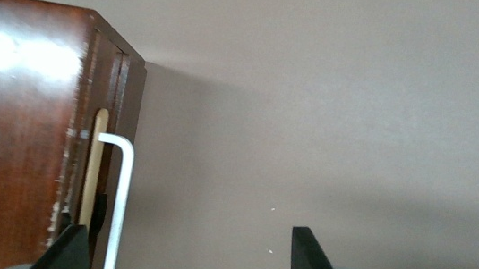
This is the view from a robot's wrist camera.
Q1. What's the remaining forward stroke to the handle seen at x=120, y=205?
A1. 13 cm

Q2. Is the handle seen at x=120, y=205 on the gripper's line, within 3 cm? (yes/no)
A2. no

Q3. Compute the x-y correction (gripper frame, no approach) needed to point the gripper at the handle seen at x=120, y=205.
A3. 7 cm to the left, 3 cm down

